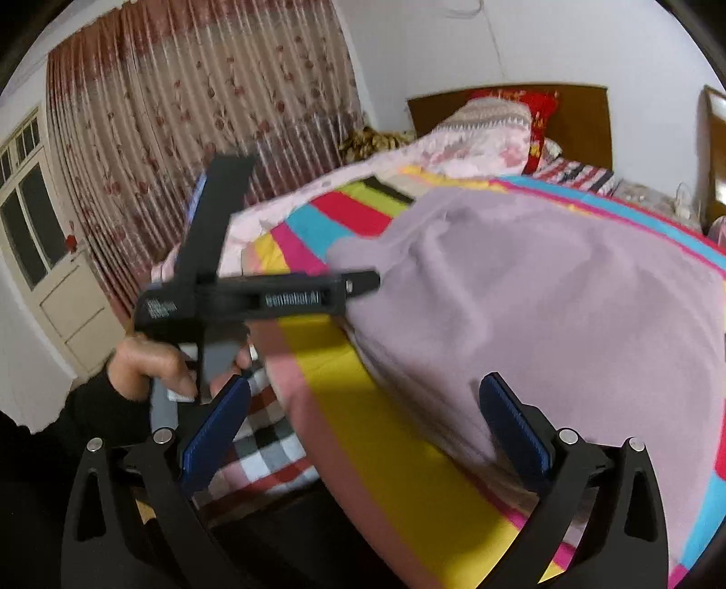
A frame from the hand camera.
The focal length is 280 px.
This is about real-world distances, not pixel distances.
distance from the point at (187, 282) to the point at (318, 237): 32.9cm.
the point at (201, 400) depth: 15.2cm.
farther target (the point at (318, 237), the point at (209, 266)): The point at (318, 237).
